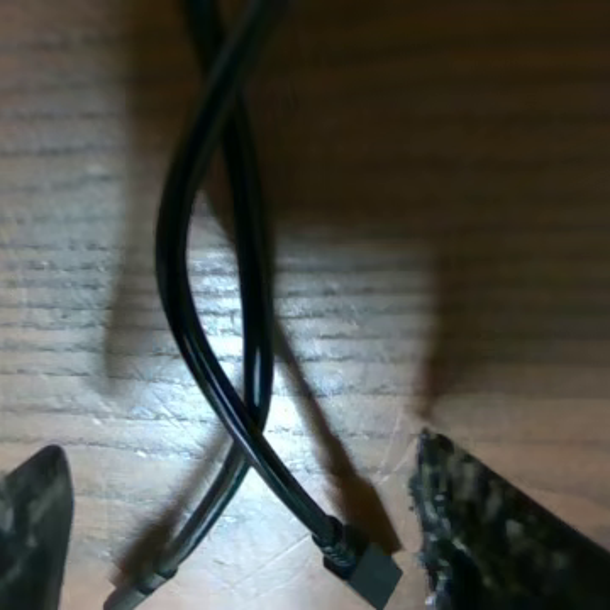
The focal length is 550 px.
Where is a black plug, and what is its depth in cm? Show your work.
Pixel: (356, 560)
Endpoints: (343, 580), (374, 544)
Span in the image = √((374 − 343)² + (580 − 544)²) = 48 px
Physical span ≈ 1.0 cm
Depth = focal length × physical span / span in the image = 550 × 1.0 / 48 = 11.5 cm
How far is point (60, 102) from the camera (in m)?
0.084
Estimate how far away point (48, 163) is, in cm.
8.9
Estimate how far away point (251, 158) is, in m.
0.084
